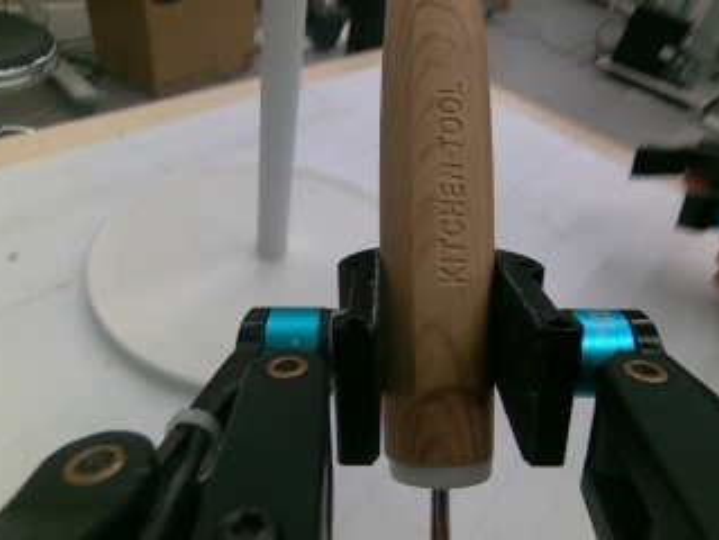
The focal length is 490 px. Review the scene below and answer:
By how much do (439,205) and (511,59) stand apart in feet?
10.602

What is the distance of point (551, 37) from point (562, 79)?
88.5 centimetres

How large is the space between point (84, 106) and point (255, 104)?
1.380 m

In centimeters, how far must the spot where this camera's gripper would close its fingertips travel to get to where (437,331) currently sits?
3.4

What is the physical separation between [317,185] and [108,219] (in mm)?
145

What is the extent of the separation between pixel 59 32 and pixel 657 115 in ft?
9.659

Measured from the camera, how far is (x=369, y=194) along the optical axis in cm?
38.5

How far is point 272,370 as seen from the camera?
6.6 centimetres

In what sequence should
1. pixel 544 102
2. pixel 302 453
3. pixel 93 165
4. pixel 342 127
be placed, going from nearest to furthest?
pixel 302 453 < pixel 93 165 < pixel 342 127 < pixel 544 102

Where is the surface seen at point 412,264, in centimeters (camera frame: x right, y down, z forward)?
(0.9, -0.1, 8.0)

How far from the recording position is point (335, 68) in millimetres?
605

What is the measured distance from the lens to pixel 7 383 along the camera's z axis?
24.0 centimetres

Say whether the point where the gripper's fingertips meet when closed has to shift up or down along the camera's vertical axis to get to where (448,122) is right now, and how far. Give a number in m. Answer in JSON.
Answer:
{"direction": "up", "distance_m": 0.033}

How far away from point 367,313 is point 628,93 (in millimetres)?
3400

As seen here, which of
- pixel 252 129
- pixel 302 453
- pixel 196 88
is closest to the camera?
pixel 302 453

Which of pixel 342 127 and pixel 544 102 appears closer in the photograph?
pixel 342 127

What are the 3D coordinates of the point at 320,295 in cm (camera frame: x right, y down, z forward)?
(-2.3, 1.6, 29.8)

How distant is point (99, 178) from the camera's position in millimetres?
363

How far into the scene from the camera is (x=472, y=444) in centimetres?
8.6

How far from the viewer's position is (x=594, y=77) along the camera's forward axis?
2.948 meters

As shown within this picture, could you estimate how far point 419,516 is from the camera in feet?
0.728

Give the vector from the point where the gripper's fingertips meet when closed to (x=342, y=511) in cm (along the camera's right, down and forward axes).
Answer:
(-2.4, 10.1, 10.6)

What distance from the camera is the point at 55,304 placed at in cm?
27.7

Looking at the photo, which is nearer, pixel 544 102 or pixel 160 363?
pixel 160 363

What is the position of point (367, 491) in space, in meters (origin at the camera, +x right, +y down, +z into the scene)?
(0.004, 0.103, 0.227)

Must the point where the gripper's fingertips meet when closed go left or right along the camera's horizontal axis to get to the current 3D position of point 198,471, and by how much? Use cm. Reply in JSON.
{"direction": "left", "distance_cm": 3.6}

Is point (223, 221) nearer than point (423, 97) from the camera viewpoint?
No
